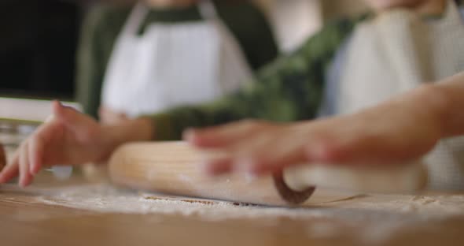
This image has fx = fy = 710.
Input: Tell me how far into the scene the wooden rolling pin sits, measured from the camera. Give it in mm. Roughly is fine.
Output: 649mm
